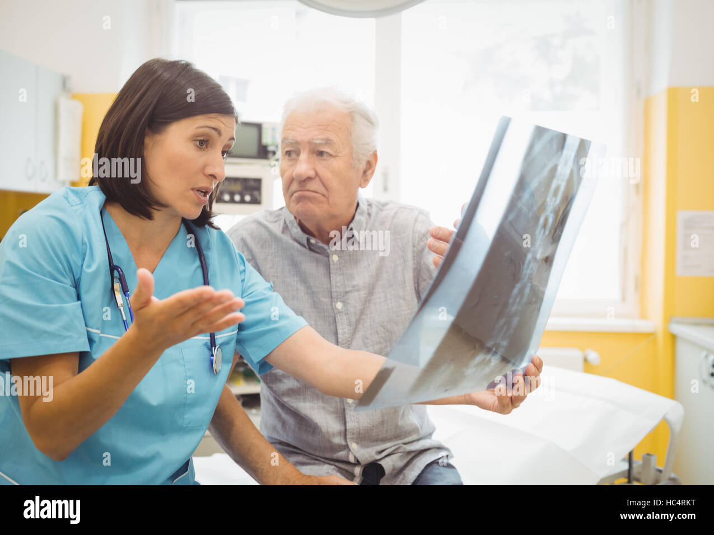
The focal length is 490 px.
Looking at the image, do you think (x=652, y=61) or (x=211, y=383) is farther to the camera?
(x=652, y=61)

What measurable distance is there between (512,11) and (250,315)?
7.81ft

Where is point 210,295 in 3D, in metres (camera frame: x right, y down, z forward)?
(-0.14, 0.03, 0.47)

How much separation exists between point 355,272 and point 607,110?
6.59 feet

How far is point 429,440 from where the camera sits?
1.12 metres

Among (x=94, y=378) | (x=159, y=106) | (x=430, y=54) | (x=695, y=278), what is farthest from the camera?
(x=430, y=54)

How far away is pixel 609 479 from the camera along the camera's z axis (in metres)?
1.36

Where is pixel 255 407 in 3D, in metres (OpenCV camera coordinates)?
(-0.44, 0.60, 2.09)

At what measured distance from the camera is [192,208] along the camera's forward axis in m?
0.72

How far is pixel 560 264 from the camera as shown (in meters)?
0.74

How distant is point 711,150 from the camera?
6.96 ft

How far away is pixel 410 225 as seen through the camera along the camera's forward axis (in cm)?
116

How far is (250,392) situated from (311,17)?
1965mm

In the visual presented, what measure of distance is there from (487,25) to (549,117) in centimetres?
58

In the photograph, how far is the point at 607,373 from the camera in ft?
7.51

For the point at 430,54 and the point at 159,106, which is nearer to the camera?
the point at 159,106

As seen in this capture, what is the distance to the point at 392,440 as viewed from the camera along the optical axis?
1091 mm

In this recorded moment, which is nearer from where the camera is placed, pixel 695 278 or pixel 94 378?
pixel 94 378

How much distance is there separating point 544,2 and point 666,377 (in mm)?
1920

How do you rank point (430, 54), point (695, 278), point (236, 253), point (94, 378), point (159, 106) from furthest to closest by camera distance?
point (430, 54), point (695, 278), point (236, 253), point (159, 106), point (94, 378)

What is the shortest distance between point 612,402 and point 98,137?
1.52m

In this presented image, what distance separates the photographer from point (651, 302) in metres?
2.31

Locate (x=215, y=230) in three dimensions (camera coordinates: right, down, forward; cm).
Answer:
(-25, -7, 86)
